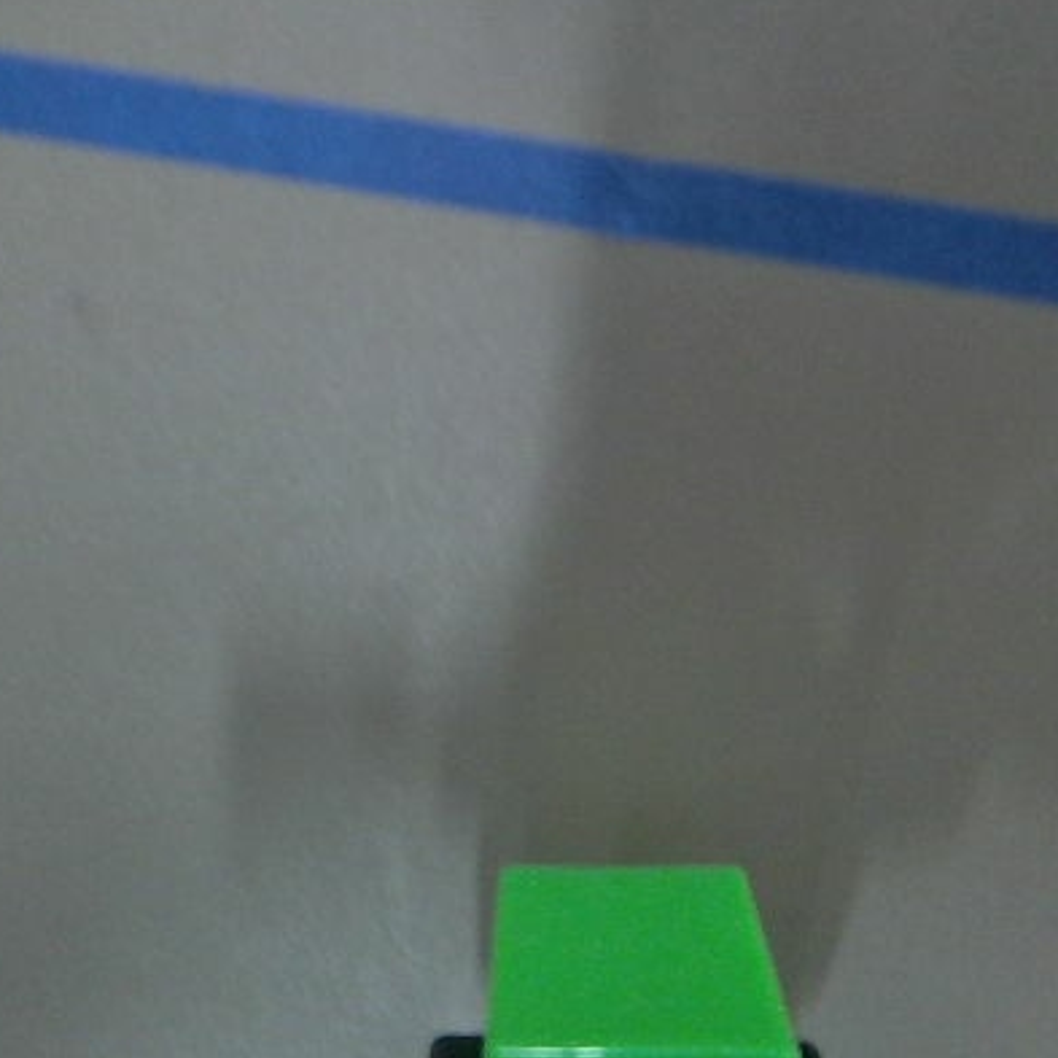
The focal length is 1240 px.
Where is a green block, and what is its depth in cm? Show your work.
Position in the image: (636, 973)
Endpoints: (494, 974), (773, 974)
Span in the image = 773 - 494 = 279 px
True span ~ 3.0 cm
Depth = focal length * true span / span in the image = 1240 * 3.0 / 279 = 13.3 cm
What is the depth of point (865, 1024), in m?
0.182
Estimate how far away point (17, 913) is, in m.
0.188
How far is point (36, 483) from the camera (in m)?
0.181
